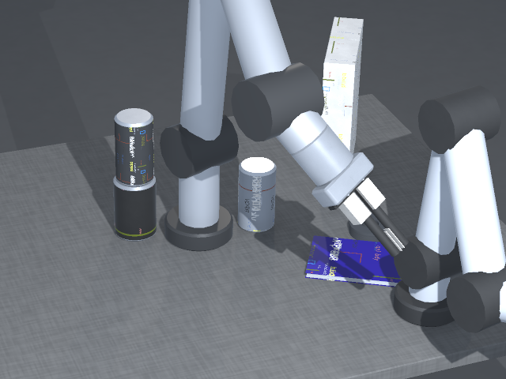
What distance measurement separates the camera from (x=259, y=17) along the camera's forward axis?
2.195m

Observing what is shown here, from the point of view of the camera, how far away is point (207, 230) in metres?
2.600

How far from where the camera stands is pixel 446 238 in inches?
92.81

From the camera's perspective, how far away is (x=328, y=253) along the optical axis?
2.588m

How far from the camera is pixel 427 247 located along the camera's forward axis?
2369 millimetres

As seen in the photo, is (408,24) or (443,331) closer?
(443,331)

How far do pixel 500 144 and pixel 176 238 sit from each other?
2547mm

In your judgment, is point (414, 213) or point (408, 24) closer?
point (414, 213)

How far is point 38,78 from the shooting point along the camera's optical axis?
5304 mm

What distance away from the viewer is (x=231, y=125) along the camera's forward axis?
255.1 centimetres

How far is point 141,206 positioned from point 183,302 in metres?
0.215

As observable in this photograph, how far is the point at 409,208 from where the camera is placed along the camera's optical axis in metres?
2.749

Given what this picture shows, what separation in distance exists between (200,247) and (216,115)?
24.7 cm

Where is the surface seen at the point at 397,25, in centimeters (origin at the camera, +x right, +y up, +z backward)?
(55.8, 63.4, -577.7)

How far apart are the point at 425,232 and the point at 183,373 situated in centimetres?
44.1

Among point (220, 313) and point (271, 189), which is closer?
point (220, 313)

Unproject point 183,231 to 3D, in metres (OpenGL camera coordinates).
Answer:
(-0.120, -0.073, -2.593)
